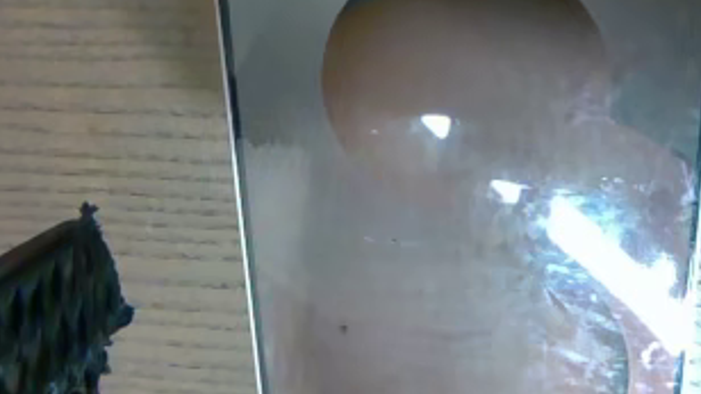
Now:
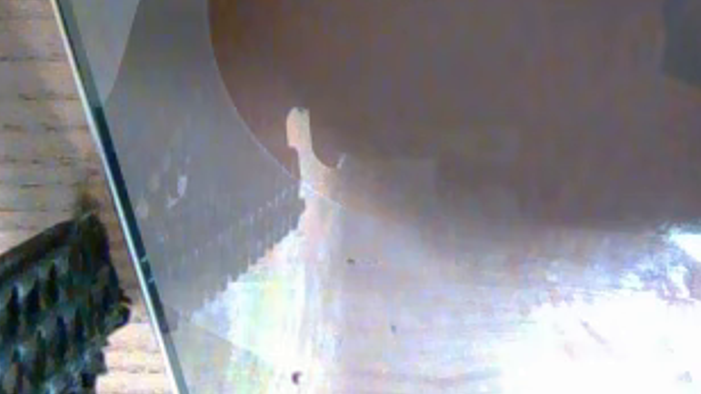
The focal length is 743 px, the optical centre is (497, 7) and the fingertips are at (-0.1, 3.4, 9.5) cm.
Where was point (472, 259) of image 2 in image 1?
[478, 242]
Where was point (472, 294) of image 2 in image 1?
[476, 269]
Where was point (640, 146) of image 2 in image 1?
[596, 170]
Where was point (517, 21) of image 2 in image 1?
[522, 81]
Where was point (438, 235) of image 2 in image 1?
[456, 224]
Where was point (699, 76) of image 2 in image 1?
[634, 123]
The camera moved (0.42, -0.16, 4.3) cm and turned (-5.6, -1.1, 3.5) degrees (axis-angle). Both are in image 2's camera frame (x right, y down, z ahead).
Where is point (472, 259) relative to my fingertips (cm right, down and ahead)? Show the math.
Match in image 1: (478, 242)
Lens distortion: small
Corrected for the turn = (478, 242) rotated by (5.6, 1.1, -3.5) degrees = (504, 165)
Disparity in y = 165 - 259 = -94 px
Pixels from centre = 165 - 7 = 158 px
Depth = (focal length · move down - pixels from centre · move ahead) / disparity = (743 · (-0.16) - 158 · 4.3) / (-94) = (-118.88 - 679.4) / (-94) = -798.28 / (-94) = 8.5 cm
Right of the camera = (x - centre x) · depth / focal length = (472 - 497) · 8.5 / 743 = -0.3 cm
Down from the camera = (y - centre y) · depth / focal length = (259 - 7) · 8.5 / 743 = 2.9 cm
From the fingertips = (right, down, depth) - fingertips = (-0.3, 2.9, 8.5) - (-0.1, 3.4, 9.5) = (-0.2, -0.5, -1.0) cm
Between the fingers? yes
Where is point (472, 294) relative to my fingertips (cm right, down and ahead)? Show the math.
Match in image 1: (476, 269)
Lens distortion: small
Corrected for the turn = (476, 269) rotated by (5.6, 1.1, -3.5) degrees = (504, 190)
Disparity in y = 190 - 294 = -104 px
Pixels from centre = 190 - 7 = 183 px
Depth = (focal length · move down - pixels from centre · move ahead) / disparity = (743 · (-0.16) - 183 · 4.3) / (-104) = (-118.88 - 786.9) / (-104) = -905.78 / (-104) = 8.7 cm
Right of the camera = (x - centre x) · depth / focal length = (472 - 497) · 8.7 / 743 = -0.3 cm
Down from the camera = (y - centre y) · depth / focal length = (294 - 7) · 8.7 / 743 = 3.4 cm
From the fingertips = (right, down, depth) - fingertips = (-0.3, 3.4, 8.7) - (-0.1, 3.4, 9.5) = (-0.2, 0.0, -0.8) cm
Between the fingers? yes
